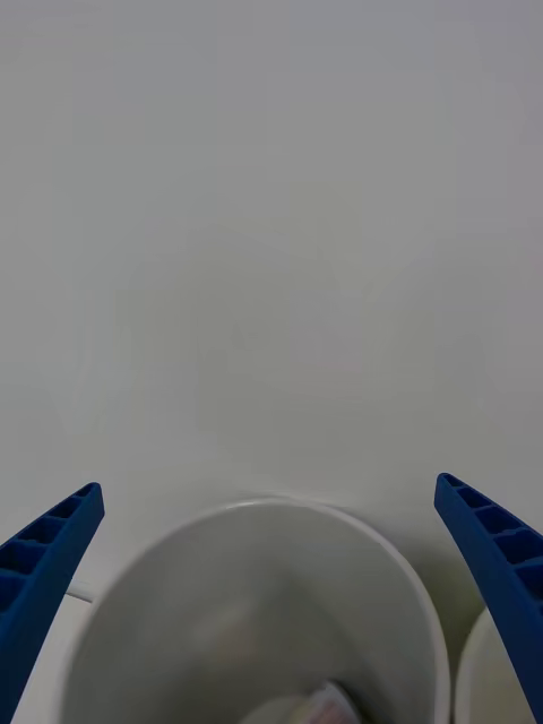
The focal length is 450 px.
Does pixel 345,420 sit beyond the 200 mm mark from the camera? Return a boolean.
True
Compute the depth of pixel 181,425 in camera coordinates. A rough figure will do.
Approx. 34 cm
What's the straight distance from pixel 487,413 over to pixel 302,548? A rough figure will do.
Approx. 16 cm
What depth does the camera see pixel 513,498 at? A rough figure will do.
Approx. 27 cm
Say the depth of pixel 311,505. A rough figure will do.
Approx. 32 cm
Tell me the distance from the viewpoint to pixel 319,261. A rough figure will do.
Approx. 25 cm
